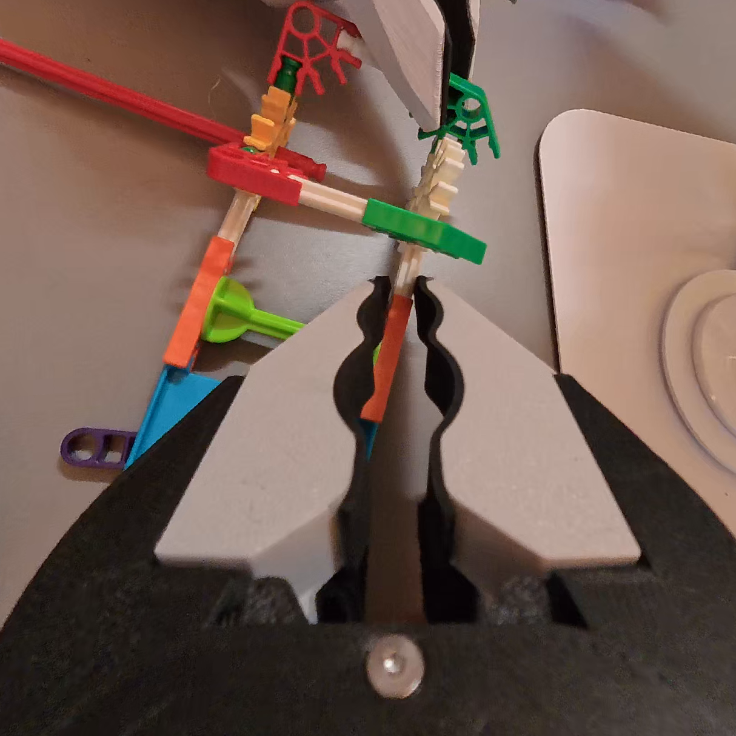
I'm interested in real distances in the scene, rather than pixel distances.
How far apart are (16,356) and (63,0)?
11.9 centimetres

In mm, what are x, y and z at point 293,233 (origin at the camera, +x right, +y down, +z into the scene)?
(-24, -46, 160)

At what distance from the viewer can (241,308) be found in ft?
0.445

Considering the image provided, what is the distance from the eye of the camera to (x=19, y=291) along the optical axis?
138mm

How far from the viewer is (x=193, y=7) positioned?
0.168 metres

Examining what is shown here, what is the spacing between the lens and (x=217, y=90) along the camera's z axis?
0.537 feet

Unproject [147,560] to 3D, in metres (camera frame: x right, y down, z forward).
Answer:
(-0.028, 0.024, 0.067)

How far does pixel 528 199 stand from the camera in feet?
0.606

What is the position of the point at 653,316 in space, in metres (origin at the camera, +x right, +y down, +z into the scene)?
(0.113, -0.021, 0.183)

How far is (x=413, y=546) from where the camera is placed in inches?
5.84

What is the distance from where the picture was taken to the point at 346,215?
0.120 metres

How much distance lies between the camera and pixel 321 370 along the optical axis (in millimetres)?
96

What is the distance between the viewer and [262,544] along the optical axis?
0.068m

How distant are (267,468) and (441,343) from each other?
1.76 inches
